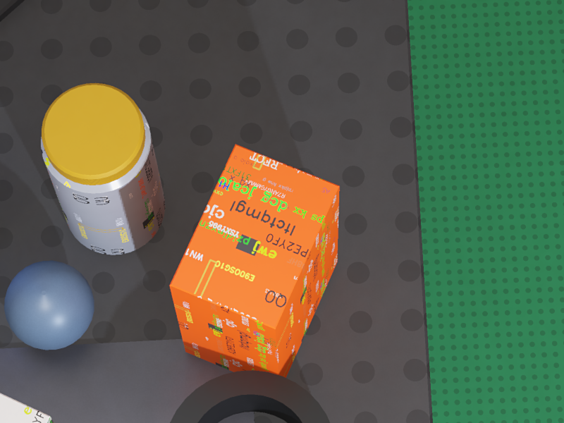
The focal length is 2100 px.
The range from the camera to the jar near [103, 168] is 1.23 m.
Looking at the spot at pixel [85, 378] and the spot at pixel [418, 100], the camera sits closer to the spot at pixel [85, 378].
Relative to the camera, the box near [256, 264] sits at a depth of 1.20 m.
